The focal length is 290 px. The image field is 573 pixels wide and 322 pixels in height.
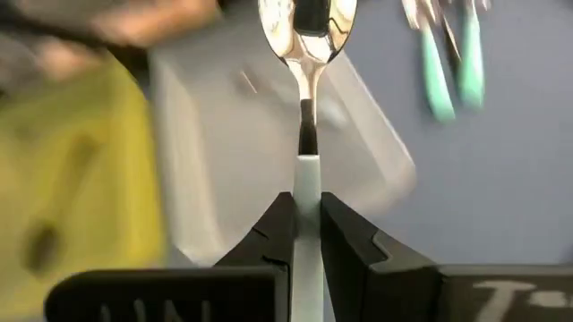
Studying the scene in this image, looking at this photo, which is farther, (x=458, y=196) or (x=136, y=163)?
(x=136, y=163)

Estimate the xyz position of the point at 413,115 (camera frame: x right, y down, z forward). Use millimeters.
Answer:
(133, -46, 300)

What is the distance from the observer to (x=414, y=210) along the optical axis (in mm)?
256

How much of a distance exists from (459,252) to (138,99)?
386 mm

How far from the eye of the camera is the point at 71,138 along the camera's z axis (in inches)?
15.76

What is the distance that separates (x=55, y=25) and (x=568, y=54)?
0.606 meters

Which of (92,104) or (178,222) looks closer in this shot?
(178,222)

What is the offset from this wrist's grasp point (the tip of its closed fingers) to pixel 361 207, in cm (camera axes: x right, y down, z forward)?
(5.9, 2.5, 15.7)

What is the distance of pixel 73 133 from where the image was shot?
0.404 metres

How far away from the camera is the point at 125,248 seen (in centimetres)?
23.3

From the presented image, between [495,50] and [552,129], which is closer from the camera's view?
[552,129]

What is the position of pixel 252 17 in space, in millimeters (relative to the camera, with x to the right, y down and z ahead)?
(-45, -201, 406)

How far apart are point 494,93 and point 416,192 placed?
137mm

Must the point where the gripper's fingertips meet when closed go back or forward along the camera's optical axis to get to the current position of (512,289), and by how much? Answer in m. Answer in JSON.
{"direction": "back", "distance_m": 0.074}

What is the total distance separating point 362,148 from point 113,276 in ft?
0.915

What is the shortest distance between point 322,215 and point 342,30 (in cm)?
7.3

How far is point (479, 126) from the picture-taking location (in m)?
0.279

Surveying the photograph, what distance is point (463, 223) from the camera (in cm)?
24.3

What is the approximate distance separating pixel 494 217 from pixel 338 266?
0.738 feet

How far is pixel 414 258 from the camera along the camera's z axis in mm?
63

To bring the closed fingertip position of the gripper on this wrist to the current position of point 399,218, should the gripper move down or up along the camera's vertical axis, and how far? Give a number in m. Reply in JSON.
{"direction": "down", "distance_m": 0.033}

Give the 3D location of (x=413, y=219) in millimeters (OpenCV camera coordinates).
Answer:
(112, 52, 253)

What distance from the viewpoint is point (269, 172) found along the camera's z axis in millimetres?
305

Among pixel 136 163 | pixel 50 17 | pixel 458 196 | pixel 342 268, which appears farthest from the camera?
pixel 50 17

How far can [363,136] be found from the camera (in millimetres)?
300

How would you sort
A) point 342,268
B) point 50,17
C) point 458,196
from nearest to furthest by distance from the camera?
point 342,268, point 458,196, point 50,17

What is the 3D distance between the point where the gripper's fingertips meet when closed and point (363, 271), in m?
0.045
